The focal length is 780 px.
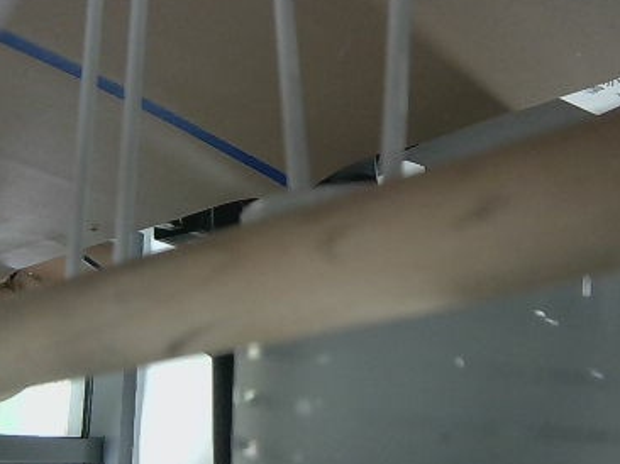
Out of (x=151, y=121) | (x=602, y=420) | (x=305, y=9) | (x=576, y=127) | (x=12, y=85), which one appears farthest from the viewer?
(x=151, y=121)

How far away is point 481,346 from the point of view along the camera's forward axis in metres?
0.101

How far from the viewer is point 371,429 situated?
10.6 centimetres

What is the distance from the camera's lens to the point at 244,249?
8.0 cm

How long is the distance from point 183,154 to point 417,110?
14.3 cm

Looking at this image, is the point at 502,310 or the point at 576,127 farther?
the point at 502,310

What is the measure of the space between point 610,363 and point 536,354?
1.1cm

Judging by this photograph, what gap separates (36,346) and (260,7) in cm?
25.0

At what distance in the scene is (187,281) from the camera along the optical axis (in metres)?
0.084

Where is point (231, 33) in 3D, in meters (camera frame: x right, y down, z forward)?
(-0.035, -0.088, 0.343)

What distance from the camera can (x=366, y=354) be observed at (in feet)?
0.345

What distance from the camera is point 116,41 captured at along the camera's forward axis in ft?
1.144

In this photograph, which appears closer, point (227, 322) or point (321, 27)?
point (227, 322)

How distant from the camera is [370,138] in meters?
0.449

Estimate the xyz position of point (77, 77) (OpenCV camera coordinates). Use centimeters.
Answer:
(-11.2, -7.5, 37.8)

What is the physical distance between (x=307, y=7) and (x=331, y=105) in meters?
0.091

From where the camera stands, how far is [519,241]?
0.063m

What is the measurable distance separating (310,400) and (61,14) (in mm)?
267

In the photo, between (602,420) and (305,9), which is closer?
(602,420)

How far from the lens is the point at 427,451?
10.3 cm

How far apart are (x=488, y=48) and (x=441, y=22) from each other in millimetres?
34

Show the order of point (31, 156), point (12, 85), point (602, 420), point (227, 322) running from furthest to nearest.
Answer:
point (31, 156)
point (12, 85)
point (602, 420)
point (227, 322)

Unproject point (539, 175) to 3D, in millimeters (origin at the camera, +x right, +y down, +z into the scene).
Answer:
(18, -5, 62)
